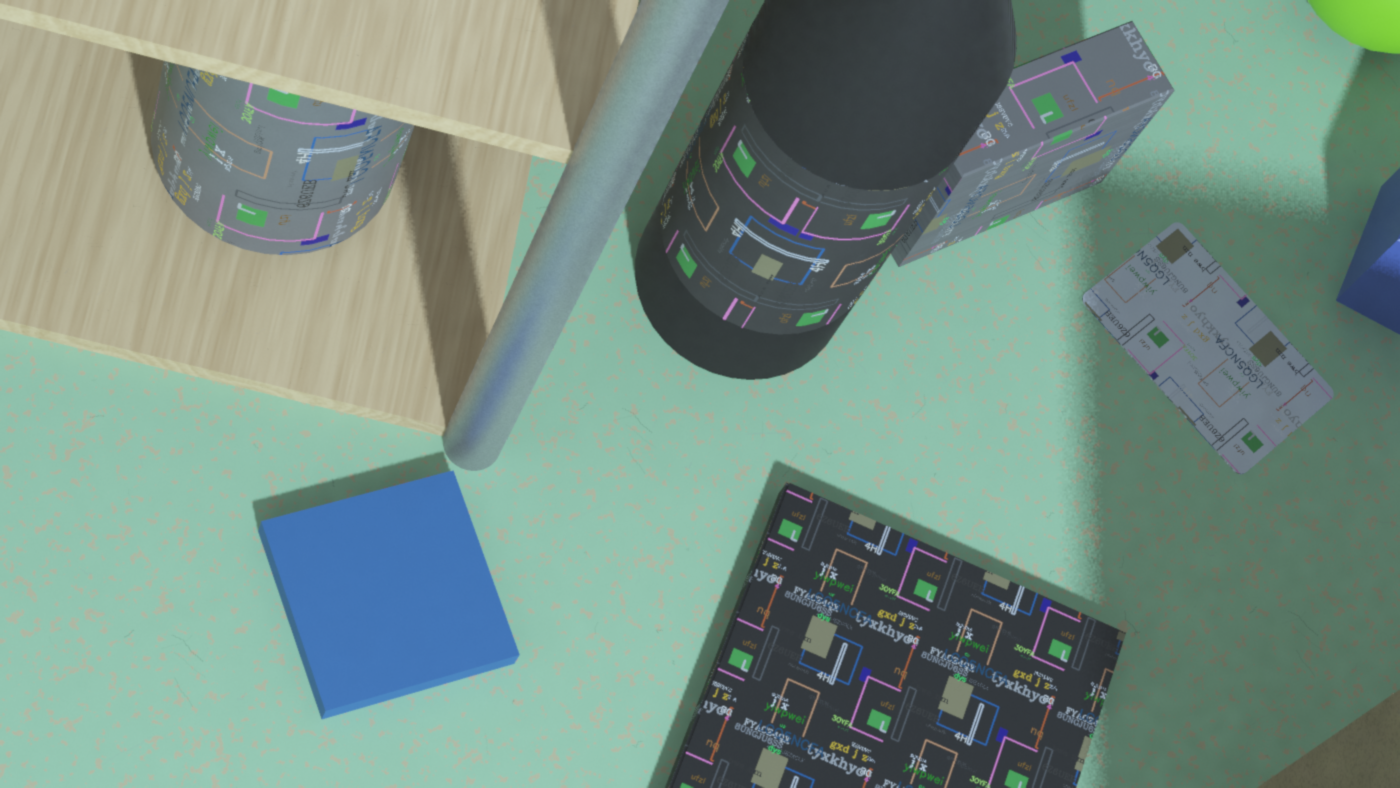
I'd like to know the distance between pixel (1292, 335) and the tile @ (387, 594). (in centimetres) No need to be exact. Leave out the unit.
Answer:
35
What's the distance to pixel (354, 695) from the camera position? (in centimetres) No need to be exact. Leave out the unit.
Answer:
103
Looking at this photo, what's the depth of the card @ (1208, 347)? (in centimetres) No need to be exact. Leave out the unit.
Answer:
116
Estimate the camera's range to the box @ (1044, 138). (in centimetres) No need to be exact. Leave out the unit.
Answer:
109
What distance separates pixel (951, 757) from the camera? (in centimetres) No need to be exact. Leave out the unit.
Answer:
107
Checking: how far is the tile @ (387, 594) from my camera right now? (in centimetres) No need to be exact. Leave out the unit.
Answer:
104
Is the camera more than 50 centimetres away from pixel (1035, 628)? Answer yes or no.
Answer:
Yes
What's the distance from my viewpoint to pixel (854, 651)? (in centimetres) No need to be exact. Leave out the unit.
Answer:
107
